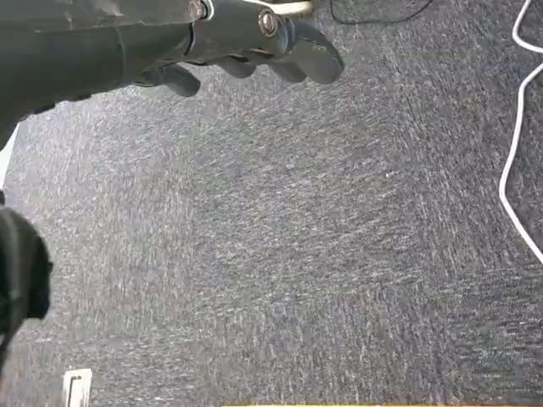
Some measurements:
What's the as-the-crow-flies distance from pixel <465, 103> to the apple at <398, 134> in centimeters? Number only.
apple not found

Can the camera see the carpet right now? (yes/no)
yes

